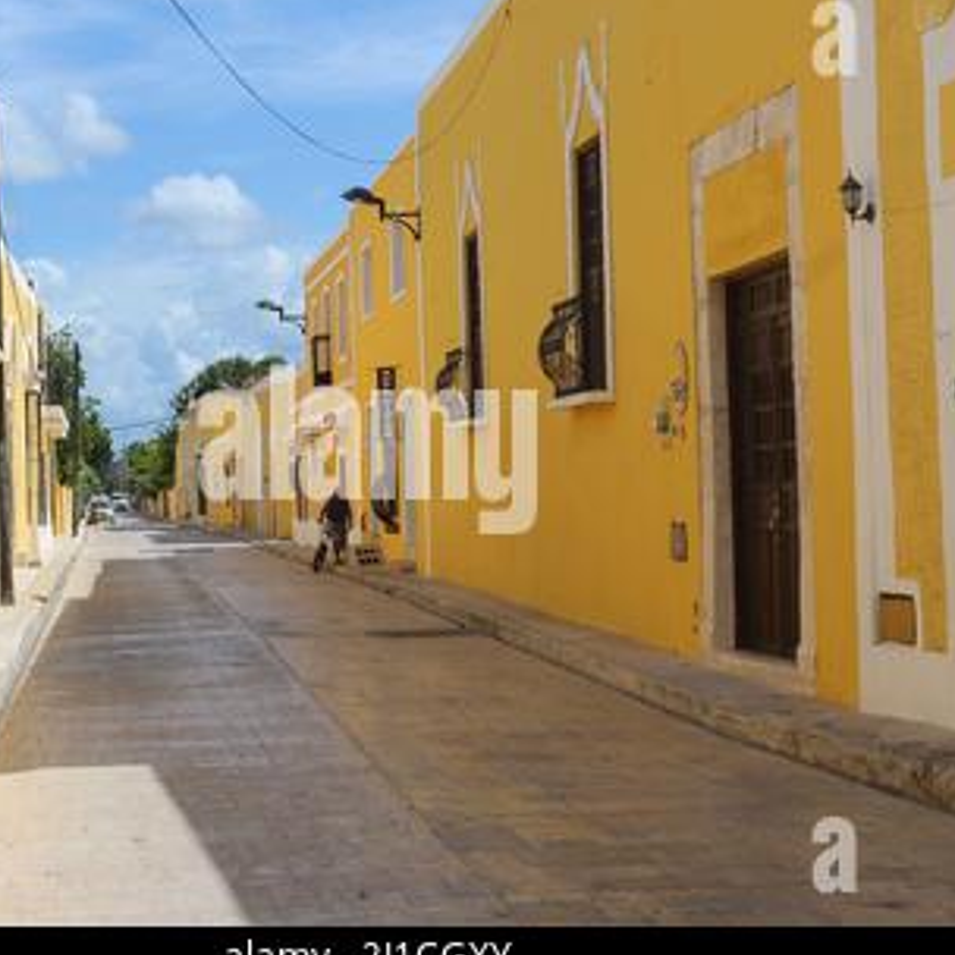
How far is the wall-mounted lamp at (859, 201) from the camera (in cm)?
956.2
